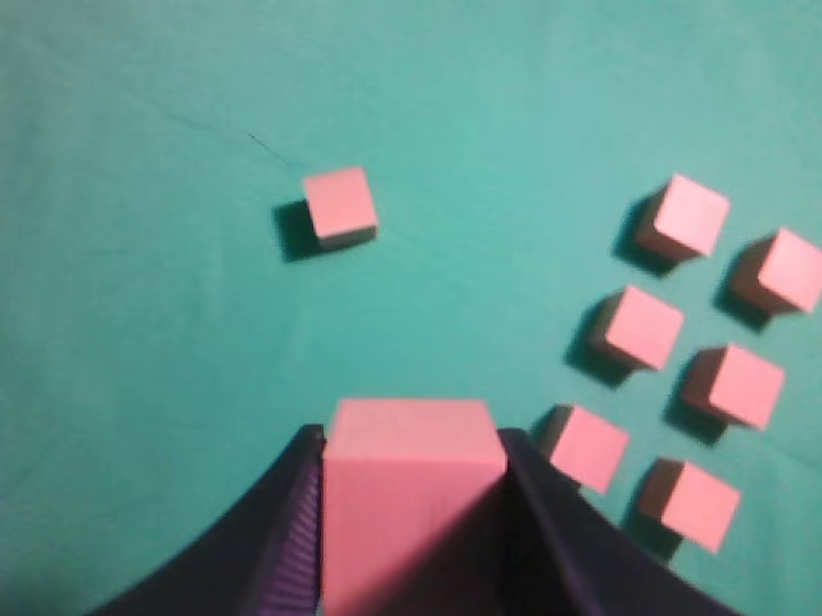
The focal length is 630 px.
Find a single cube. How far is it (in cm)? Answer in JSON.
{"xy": [338, 207], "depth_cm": 31.1}
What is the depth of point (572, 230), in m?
0.341
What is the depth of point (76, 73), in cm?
33.7
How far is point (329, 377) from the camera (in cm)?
32.1
